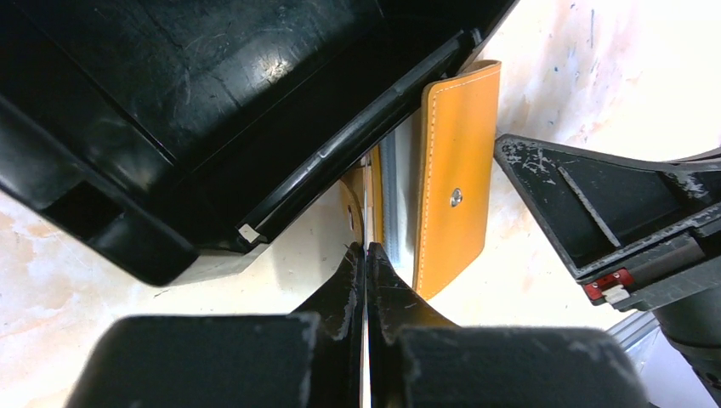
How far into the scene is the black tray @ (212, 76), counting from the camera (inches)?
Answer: Maybe 4.8in.
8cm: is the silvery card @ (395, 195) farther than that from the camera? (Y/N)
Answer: Y
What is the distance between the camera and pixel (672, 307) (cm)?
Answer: I'd estimate 17.4cm.
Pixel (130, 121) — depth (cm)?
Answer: It's 11.4cm away.
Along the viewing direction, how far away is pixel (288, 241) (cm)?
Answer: Close to 16.4cm.
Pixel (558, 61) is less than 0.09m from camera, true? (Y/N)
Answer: N
